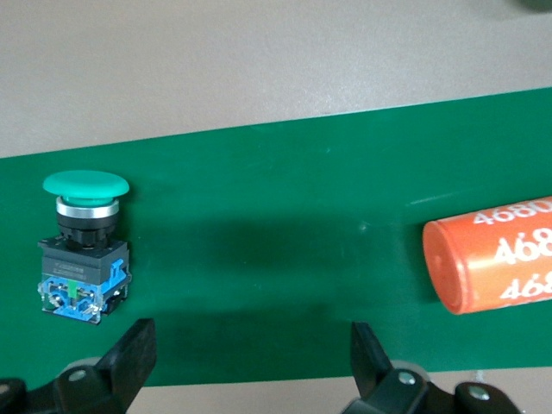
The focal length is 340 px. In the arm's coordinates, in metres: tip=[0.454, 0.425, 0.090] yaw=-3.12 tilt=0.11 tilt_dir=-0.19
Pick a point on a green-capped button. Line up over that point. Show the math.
Green-capped button: pixel (81, 187)
Where the gripper would land: (263, 307)
Error right in the picture ≈ -0.085 m
Error up in the picture ≈ 0.071 m
Picture right, in the arm's axes = (cos(yaw), sin(yaw)) = (cos(-3.12), sin(-3.12)) = (-1.000, -0.022)
Picture up, in the arm's axes = (-sin(yaw), cos(yaw)) = (0.022, -1.000)
Move = error right · picture right + error up · picture up = -0.085 · (-1.000, -0.022) + 0.071 · (0.022, -1.000) = (0.087, -0.069) m
Target = tip + move = (0.454, 0.425) + (0.087, -0.069) = (0.541, 0.356) m
Length of the move = √(0.087² + (-0.069)²) = 0.111 m
Lined up already (within 0.02 m)? 0.111 ≥ 0.02, so no
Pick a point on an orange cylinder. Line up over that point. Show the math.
Orange cylinder: pixel (487, 256)
Where the gripper would land: (263, 307)
Error right in the picture ≈ 0.108 m
Error up in the picture ≈ 0.037 m
Picture right, in the arm's axes = (cos(yaw), sin(yaw)) = (cos(-3.12), sin(-3.12)) = (-1.000, -0.022)
Picture up, in the arm's axes = (-sin(yaw), cos(yaw)) = (0.022, -1.000)
Move = error right · picture right + error up · picture up = 0.108 · (-1.000, -0.022) + 0.037 · (0.022, -1.000) = (-0.107, -0.039) m
Target = tip + move = (0.454, 0.425) + (-0.107, -0.039) = (0.347, 0.386) m
Length of the move = √((-0.107)² + (-0.039)²) = 0.114 m
Lined up already (within 0.02 m)? 0.114 ≥ 0.02, so no
